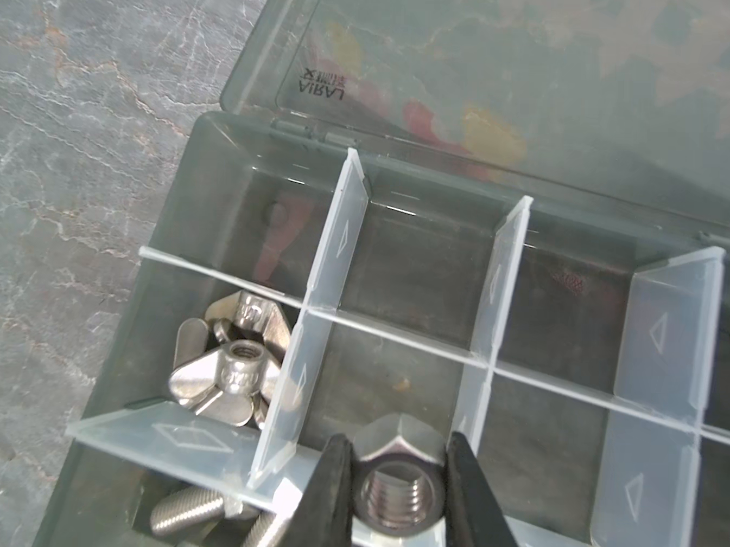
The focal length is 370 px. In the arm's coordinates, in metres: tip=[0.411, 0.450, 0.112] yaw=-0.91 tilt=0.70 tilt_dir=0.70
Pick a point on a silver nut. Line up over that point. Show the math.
Silver nut: at (397, 492)
Spot straight below the gripper: (394, 461)
Gap right in the image: about 0.002 m
Gap up in the image: about -0.003 m
Image right, in the arm's axes = (cos(yaw), sin(yaw)) = (cos(-0.91), sin(-0.91)) = (0.614, -0.790)
Image up, in the arm's axes = (-sin(yaw), cos(yaw)) = (0.790, 0.614)
Move = gap right * image right + gap up * image up = 0.002 * (0.614, -0.790) + (-0.003) * (0.790, 0.614) = (-0.001, -0.003) m
New position = tip + move = (0.411, 0.450) + (-0.001, -0.003) = (0.410, 0.447) m
Length of the move = sqrt((-0.001)^2 + (-0.003)^2) = 0.003 m
Lined up before moving (within 0.02 m)? 0.003 < 0.02, so yes
